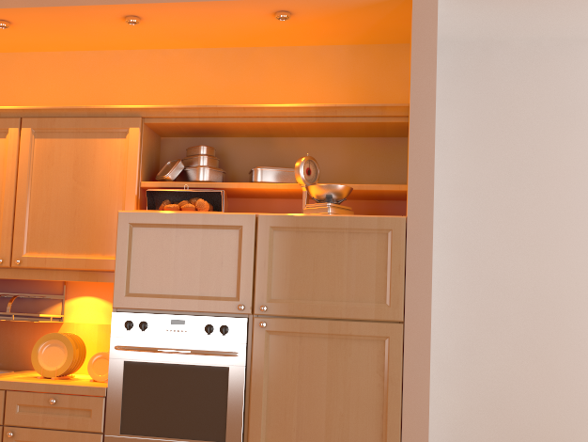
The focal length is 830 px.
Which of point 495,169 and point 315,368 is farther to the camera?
point 495,169

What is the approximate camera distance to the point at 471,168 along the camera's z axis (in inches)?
154

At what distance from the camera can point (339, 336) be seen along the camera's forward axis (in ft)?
10.8

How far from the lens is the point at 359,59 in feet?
13.3

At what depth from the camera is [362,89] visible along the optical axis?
403 cm

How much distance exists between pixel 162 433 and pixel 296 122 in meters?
1.47

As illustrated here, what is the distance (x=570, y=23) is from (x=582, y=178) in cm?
68

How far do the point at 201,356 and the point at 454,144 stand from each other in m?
1.55

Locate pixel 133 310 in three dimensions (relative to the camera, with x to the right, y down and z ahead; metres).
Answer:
(-0.67, 0.37, 3.43)

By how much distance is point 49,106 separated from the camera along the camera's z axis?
384cm

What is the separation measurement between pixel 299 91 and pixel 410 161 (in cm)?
92

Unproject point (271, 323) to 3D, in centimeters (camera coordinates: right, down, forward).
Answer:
(-9, 41, 334)

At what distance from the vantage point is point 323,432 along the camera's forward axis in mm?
3270

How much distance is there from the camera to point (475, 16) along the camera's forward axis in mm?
3671

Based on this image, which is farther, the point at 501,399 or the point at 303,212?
the point at 501,399

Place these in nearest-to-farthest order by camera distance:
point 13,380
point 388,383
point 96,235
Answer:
point 388,383, point 13,380, point 96,235

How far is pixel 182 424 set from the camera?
3.34 meters

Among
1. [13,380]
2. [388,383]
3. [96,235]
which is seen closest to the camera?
[388,383]

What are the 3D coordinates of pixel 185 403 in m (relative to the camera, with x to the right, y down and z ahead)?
(-0.44, 0.74, 3.34)

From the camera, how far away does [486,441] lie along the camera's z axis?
3.76 metres

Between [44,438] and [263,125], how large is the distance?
1671 mm

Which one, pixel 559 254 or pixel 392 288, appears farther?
pixel 559 254

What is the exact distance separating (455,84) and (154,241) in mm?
1602
